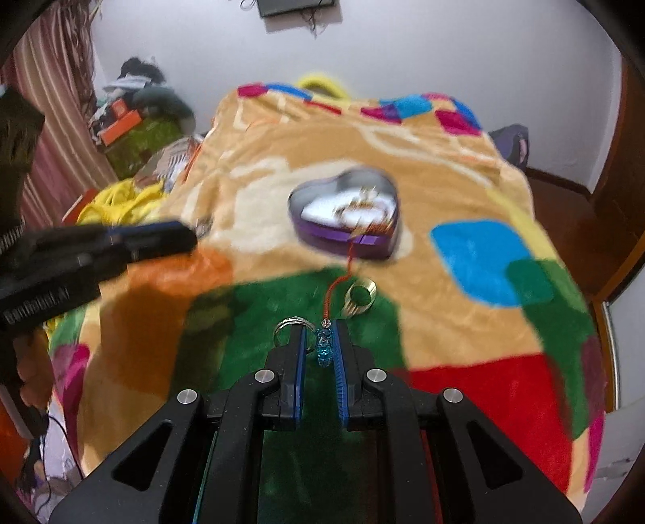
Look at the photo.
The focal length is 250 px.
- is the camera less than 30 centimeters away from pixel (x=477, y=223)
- Yes.
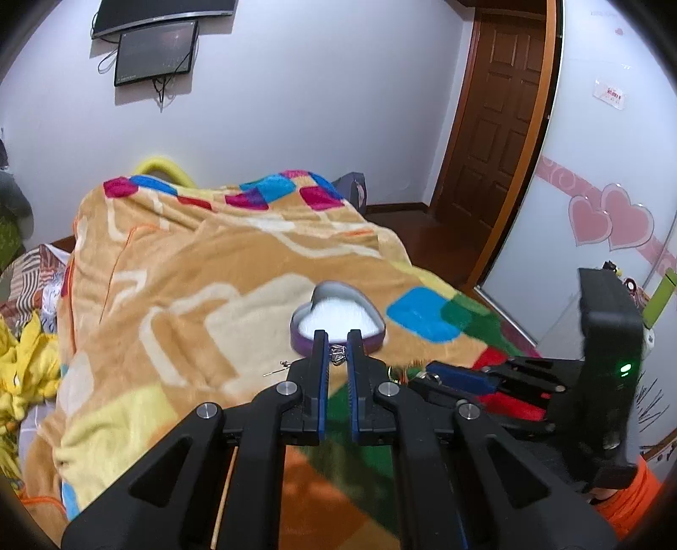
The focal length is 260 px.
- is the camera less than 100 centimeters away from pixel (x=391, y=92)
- No.
